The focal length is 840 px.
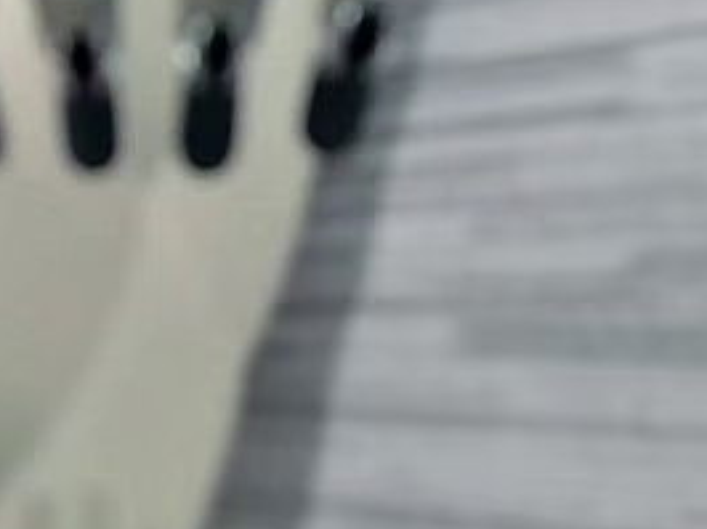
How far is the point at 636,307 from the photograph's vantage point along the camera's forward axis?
61.1 cm

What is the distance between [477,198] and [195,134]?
578 millimetres

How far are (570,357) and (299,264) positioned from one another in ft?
0.760

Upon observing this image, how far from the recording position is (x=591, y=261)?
0.645 m

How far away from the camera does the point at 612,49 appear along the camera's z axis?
0.785m

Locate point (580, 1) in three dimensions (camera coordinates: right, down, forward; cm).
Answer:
(19.6, -23.6, 83.5)

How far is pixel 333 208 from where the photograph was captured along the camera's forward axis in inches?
29.72

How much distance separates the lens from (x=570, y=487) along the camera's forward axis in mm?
536

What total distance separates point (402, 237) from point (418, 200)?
0.042 m

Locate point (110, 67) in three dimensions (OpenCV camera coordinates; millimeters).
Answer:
(-40, -33, 137)

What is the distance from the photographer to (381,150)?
31.11 inches

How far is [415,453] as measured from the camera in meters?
0.575

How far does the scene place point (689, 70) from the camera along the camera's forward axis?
741 mm

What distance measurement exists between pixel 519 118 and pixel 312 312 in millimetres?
245

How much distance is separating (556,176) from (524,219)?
0.047m

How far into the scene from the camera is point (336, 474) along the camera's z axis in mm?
579

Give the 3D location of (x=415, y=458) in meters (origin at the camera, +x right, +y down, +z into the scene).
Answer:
(0.039, 0.128, 0.572)
